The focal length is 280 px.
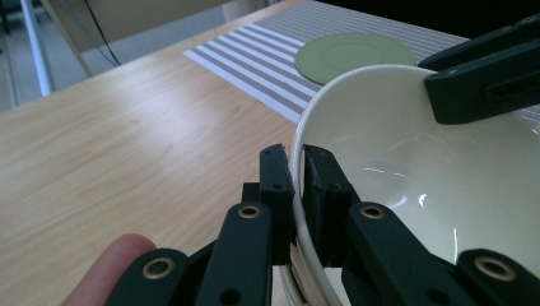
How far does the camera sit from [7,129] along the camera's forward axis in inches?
14.03

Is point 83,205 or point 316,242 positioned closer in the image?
point 316,242

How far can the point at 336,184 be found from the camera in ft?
0.247

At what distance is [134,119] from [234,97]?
5.04 inches

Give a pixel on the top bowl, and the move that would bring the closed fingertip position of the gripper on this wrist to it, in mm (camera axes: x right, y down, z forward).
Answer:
(409, 145), offset (64, -11, 32)

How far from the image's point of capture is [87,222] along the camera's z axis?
0.241 meters

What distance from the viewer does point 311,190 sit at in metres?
0.083

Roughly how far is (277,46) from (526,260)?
0.408m

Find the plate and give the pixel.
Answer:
(353, 58)

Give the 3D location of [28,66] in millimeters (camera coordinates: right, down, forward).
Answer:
(-1789, -639, 2032)

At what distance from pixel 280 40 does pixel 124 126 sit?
0.913 feet

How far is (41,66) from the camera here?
1376 millimetres

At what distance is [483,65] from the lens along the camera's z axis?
0.107m

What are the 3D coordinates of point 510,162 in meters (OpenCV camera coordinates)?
(0.107, 0.004, 0.123)

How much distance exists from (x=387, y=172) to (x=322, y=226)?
0.314 ft

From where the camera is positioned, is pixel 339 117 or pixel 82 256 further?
pixel 82 256

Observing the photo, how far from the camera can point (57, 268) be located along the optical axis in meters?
0.213

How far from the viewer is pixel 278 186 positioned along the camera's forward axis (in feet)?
0.254
